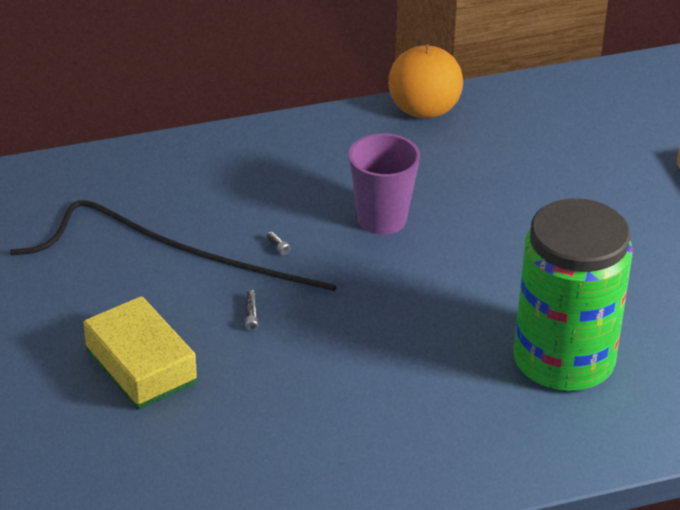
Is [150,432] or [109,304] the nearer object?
[150,432]

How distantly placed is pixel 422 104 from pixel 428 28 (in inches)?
57.45

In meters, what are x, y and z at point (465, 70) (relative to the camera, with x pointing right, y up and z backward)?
(0.221, 0.324, -3.186)

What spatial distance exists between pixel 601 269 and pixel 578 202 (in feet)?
0.242

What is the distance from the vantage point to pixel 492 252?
1705mm

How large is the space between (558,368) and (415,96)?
39.9 cm

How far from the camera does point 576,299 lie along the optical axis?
1.489 meters

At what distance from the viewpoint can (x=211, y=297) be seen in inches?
64.98

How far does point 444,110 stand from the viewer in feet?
6.050

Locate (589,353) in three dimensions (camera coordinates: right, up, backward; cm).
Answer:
(21.1, -8.3, -153.0)

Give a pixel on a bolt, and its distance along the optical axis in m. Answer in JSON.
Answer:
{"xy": [279, 244], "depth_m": 1.692}

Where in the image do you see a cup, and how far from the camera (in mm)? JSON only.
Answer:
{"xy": [383, 180], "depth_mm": 1670}

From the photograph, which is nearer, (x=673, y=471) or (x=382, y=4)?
(x=673, y=471)

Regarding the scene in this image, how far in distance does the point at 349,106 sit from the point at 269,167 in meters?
0.133

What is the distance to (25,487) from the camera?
57.86 inches

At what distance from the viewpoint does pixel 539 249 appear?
148.5 cm

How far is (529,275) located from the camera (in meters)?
1.508

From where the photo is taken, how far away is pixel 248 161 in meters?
1.808

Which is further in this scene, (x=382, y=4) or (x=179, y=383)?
(x=382, y=4)
